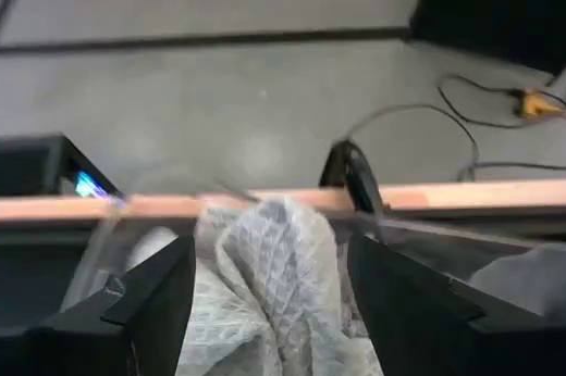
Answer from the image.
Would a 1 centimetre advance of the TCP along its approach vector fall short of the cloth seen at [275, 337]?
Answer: Yes.
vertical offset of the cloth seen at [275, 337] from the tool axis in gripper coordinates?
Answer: Down 5.0 cm.
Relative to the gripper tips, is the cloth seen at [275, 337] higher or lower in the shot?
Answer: Lower.
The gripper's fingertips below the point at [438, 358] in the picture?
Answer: No.
